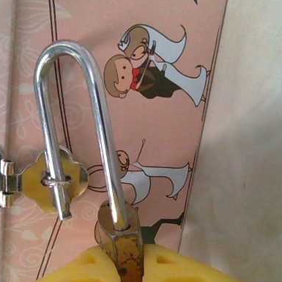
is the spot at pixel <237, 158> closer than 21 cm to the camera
Yes.
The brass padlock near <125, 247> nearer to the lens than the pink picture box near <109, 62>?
Yes.
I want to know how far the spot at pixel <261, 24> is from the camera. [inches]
Around 4 in.
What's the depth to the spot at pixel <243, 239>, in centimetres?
Around 9 cm.
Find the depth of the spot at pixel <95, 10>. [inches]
Around 4 in.
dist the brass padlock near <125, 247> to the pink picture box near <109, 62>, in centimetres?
Around 6 cm.
